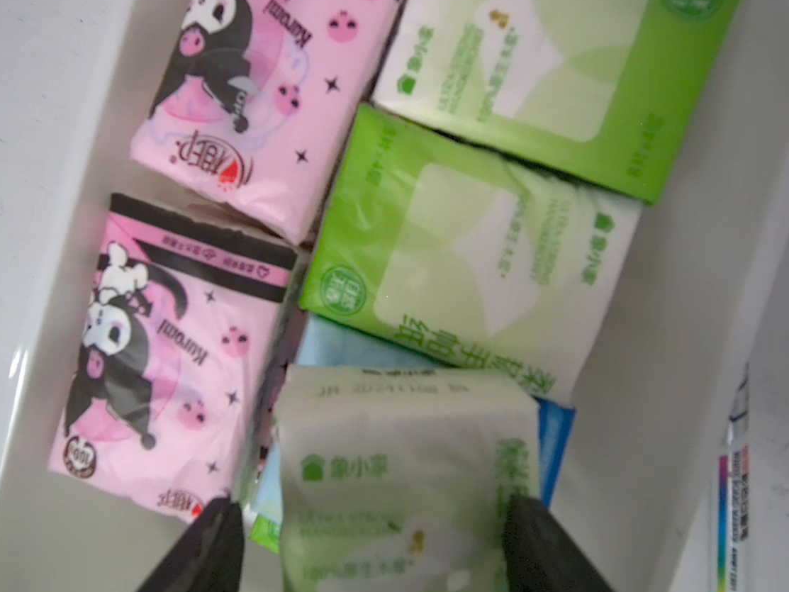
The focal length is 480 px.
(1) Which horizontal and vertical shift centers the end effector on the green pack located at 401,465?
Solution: 0.7 centimeters to the right; 2.0 centimeters up
